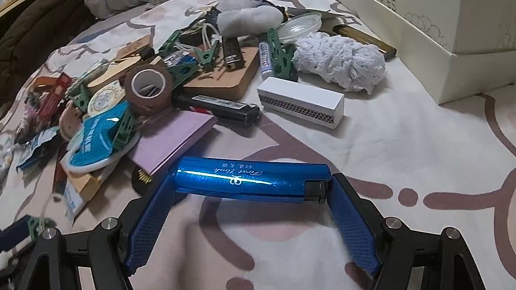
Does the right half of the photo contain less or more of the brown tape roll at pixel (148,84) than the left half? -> less
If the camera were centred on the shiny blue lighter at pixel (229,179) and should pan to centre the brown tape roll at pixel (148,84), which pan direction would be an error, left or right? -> right
